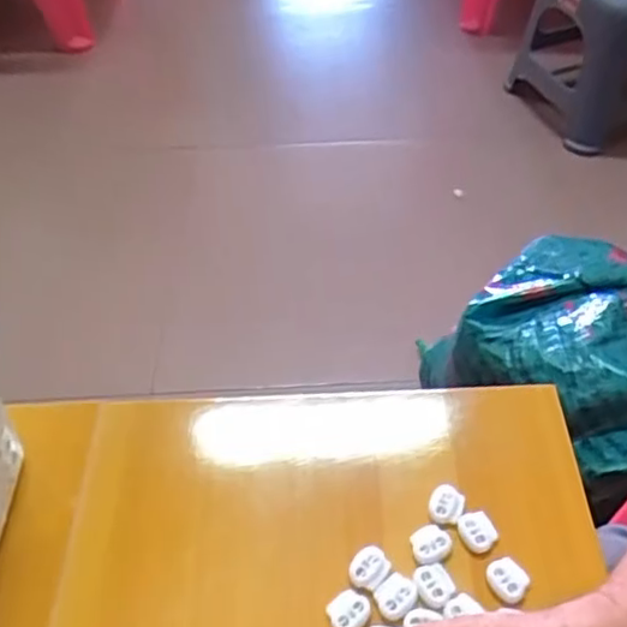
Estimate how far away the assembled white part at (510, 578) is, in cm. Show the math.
Edges: (489, 563), (522, 601)
Actual span ≈ 2.7 cm
Span in the image = √((522 - 489)² + (601 - 563)²) = 50 px
Focal length ≈ 710 px
Distance from the camera = focal length · actual span / span in the image = 710 · 2.7 / 50 = 38.3 cm
